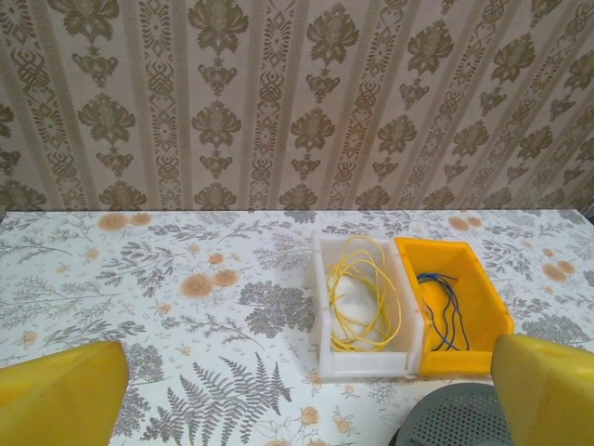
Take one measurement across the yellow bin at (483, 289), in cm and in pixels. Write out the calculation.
True size ~ 18.3 cm
Opposite edges: (447, 242), (472, 374)
Apparent size = sqrt((472 - 447)**2 + (374 - 242)**2) = 134 px
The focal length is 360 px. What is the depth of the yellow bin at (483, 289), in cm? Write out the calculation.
Depth = focal length * true size / apparent size = 360 * 18.3 / 134 = 49.2 cm
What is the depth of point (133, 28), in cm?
40.8
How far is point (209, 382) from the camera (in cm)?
40.7
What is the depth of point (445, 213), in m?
0.719
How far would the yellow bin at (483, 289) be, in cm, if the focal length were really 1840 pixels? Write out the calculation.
Depth = focal length * true size / apparent size = 1840 * 18.3 / 134 = 251.3 cm
